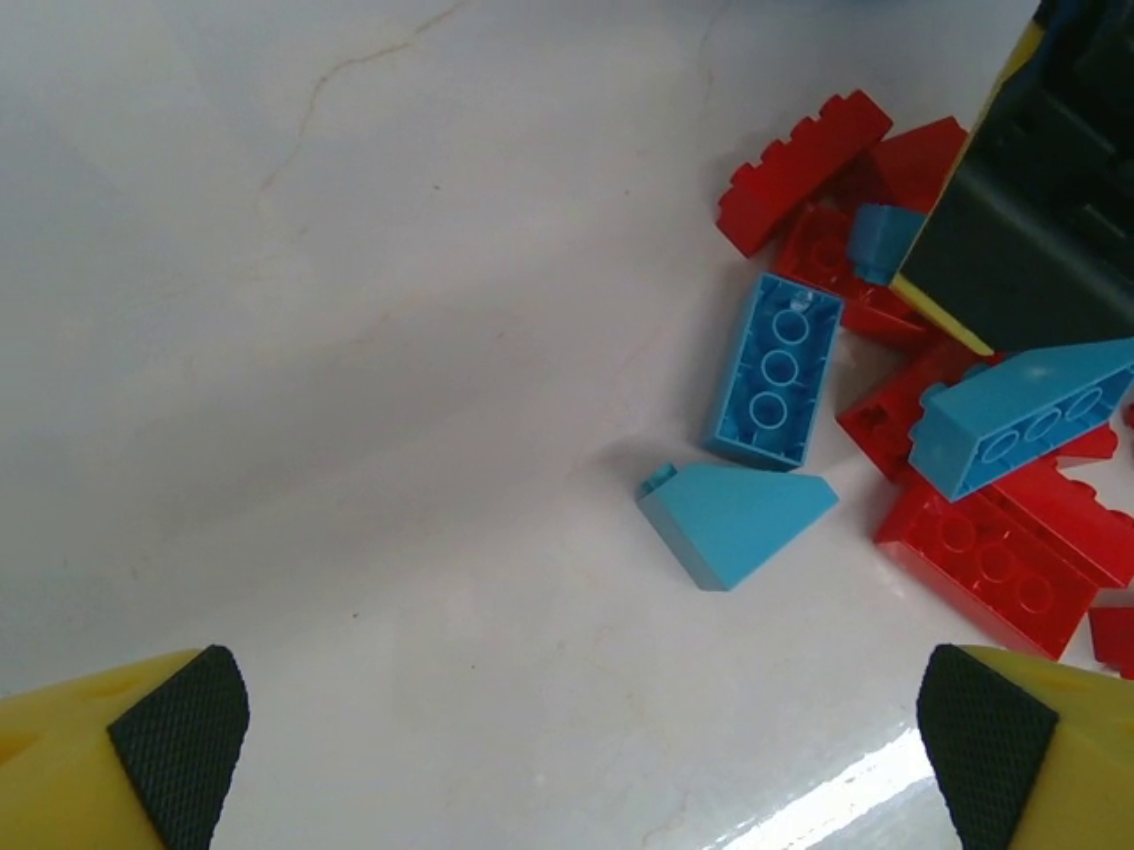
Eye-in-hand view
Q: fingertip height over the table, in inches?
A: 5.8 in.
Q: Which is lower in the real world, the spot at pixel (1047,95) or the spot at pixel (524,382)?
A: The spot at pixel (524,382).
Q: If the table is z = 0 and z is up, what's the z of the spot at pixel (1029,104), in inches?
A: 5.0 in.
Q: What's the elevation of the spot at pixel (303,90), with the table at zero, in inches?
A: 0.0 in.
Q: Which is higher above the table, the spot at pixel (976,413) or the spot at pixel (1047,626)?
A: The spot at pixel (976,413).
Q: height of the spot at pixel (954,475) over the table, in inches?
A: 1.9 in.
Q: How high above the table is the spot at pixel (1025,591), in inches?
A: 0.9 in.
